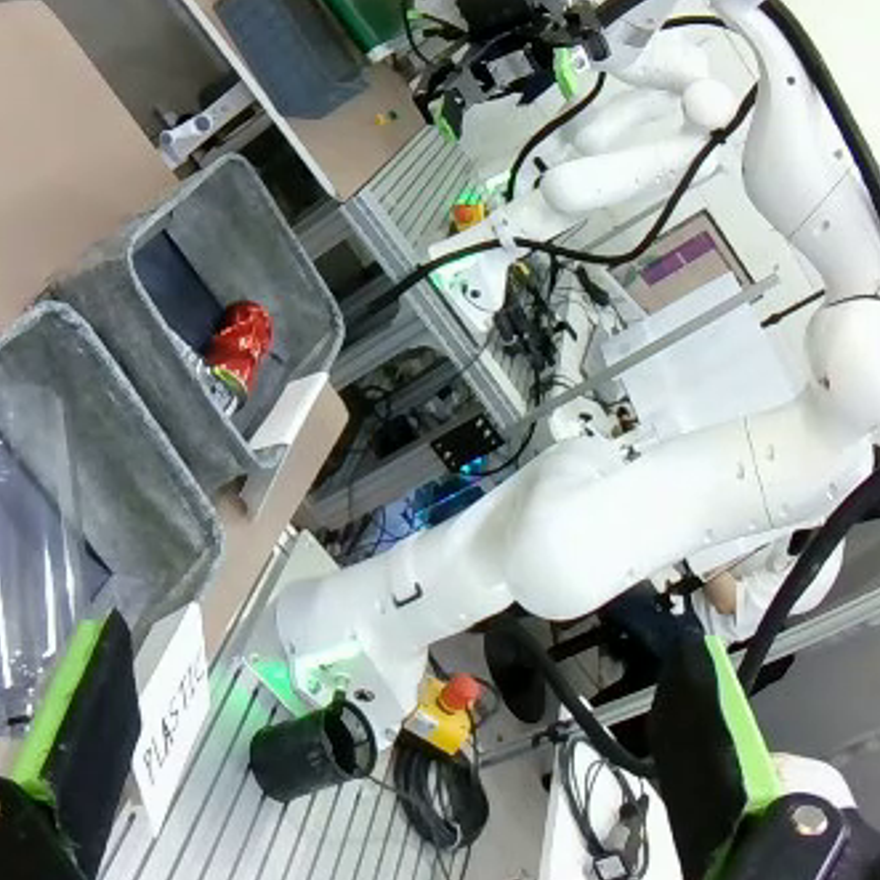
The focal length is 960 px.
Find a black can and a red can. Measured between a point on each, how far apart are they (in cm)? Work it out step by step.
Black can: pixel (323, 748), depth ~ 89.3 cm
Red can: pixel (235, 354), depth ~ 86.2 cm
Difference across the image ~ 38.3 cm
Depth difference = 89.3 - 86.2 = 3.1 cm
Distance = sqrt(difference across the image**2 + depth difference**2) = sqrt(38.3**2 + 3.1**2) = 38.4 cm
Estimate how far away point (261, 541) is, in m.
0.87
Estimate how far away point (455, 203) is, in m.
2.27
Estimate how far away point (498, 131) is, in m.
2.75
